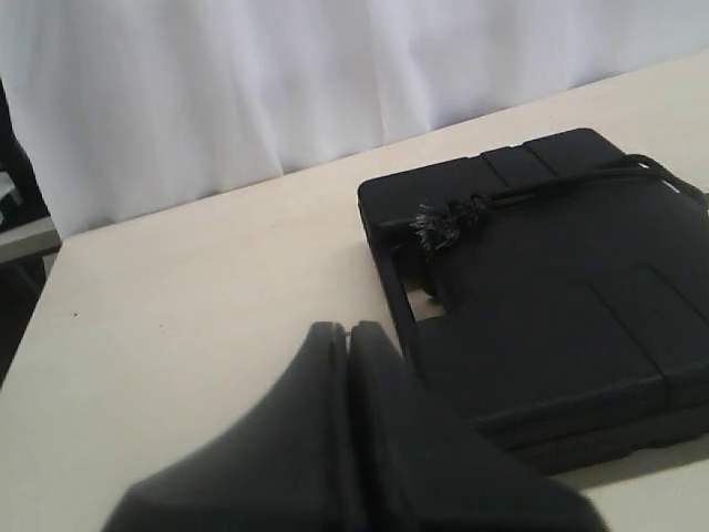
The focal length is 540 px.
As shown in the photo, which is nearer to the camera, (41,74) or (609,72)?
(41,74)

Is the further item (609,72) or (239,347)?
(609,72)

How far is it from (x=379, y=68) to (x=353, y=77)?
3.2 cm

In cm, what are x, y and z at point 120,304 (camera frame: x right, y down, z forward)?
(-21.6, 5.8, 51.0)

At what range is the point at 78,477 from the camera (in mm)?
351

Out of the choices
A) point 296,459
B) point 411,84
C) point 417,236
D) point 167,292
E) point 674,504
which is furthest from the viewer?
point 411,84

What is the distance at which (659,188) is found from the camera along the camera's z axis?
1.248 ft

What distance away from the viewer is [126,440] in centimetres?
36.8

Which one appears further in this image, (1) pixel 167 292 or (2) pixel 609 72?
(2) pixel 609 72

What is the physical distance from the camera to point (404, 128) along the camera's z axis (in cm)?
69.0

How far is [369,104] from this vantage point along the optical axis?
66.3 cm

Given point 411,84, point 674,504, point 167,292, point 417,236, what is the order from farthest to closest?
point 411,84, point 167,292, point 417,236, point 674,504

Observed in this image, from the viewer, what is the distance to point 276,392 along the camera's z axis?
0.277 ft

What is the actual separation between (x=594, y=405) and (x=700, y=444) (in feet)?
0.249

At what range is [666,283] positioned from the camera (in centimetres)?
30.9

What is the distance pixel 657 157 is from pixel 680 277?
10.70 inches

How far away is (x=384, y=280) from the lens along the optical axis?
386 millimetres

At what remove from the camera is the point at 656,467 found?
11.06 inches

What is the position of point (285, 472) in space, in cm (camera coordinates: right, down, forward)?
(-0.7, 2.6, 6.1)

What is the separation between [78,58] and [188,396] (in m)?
0.365

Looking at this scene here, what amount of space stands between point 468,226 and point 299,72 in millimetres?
333

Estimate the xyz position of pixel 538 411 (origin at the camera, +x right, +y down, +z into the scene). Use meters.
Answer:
(0.088, 0.081, 0.260)

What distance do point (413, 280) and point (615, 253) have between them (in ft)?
0.498
